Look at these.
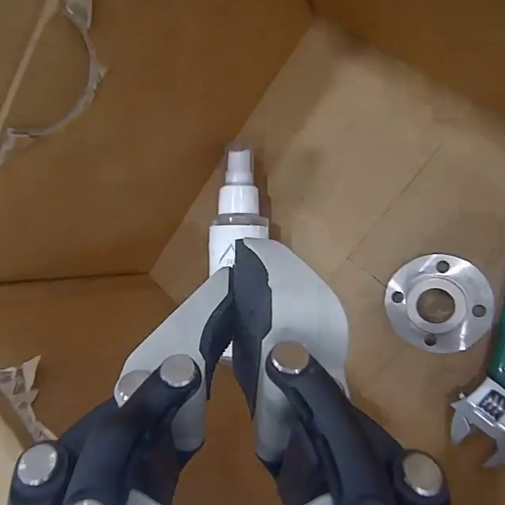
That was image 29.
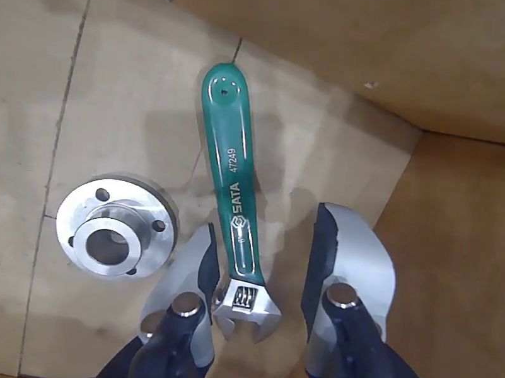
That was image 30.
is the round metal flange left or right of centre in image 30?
Left

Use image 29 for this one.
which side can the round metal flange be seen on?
Right

